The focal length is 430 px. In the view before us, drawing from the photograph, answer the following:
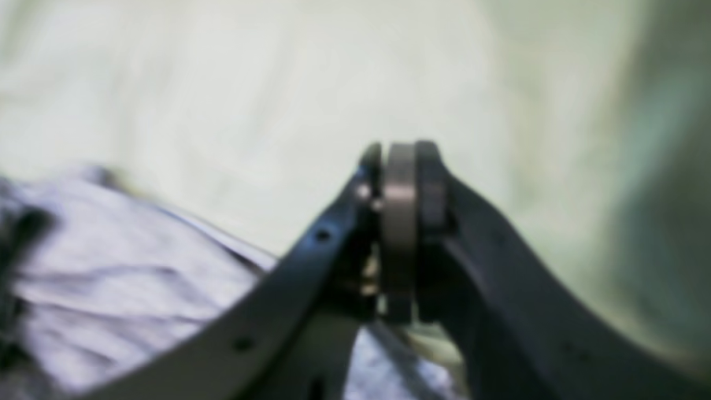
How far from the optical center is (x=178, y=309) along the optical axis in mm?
243

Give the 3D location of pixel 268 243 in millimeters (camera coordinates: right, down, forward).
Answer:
(-46, 24, 240)

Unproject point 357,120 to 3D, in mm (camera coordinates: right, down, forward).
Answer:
(2, -44, 239)

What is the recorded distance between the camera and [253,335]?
0.06 meters

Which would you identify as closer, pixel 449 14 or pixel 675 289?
pixel 675 289

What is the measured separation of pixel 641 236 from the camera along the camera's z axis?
152mm

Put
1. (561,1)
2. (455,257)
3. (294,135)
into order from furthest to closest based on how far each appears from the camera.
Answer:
(294,135) > (561,1) > (455,257)

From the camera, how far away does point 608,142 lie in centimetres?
16.8

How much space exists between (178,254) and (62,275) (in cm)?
10.0

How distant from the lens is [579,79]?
0.18 m

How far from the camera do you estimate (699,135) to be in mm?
152

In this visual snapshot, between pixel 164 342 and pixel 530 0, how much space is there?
261 millimetres

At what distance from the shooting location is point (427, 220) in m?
0.09

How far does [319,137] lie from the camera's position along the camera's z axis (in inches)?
9.78

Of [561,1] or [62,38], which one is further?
[62,38]

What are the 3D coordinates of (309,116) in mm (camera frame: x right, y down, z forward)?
(-26, -48, 257)

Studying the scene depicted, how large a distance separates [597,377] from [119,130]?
36.5 centimetres

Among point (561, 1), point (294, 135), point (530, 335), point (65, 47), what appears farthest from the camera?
point (65, 47)

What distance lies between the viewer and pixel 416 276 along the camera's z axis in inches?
3.70

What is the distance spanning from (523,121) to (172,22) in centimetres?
29.2

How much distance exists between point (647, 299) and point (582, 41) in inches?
4.59

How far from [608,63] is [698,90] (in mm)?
37

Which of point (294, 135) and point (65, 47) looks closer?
point (294, 135)
